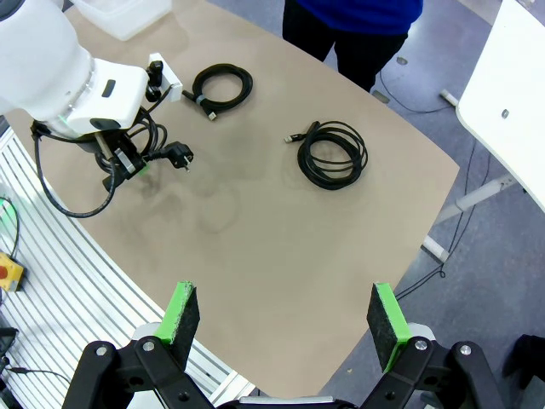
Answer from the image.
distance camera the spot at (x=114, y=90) About 10.3 inches.
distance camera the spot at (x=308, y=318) About 19.5 inches.
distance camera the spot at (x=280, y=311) About 19.6 inches.
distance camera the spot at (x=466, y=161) About 63.3 inches.
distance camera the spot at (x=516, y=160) About 25.1 inches.
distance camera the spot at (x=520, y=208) About 61.1 inches.
